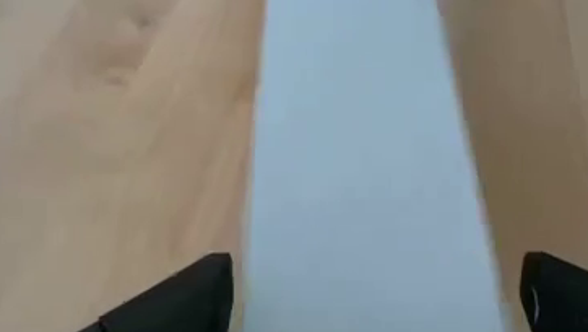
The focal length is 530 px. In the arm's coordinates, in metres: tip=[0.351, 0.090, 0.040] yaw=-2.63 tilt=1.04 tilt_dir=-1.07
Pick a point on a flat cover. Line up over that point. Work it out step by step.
Flat cover: at (366, 214)
Spot straight below the gripper: (385, 276)
Offset right in the image ~ -0.004 m
Offset up in the image ~ 0.010 m
Image right, in the arm's axes = (cos(yaw), sin(yaw)) = (cos(-2.63), sin(-2.63)) = (-0.872, -0.490)
Image up, in the arm's axes = (-sin(yaw), cos(yaw)) = (0.490, -0.872)
Move = offset right * image right + offset up * image up = -0.004 * (-0.872, -0.490) + 0.010 * (0.490, -0.872) = (0.008, -0.007) m
Goal = tip + move = (0.351, 0.090) + (0.008, -0.007) = (0.359, 0.083) m
Distance to move = sqrt(0.008**2 + (-0.007)**2) = 0.011 m
Already lined up (within 0.02 m)? 0.011 < 0.02, so yes
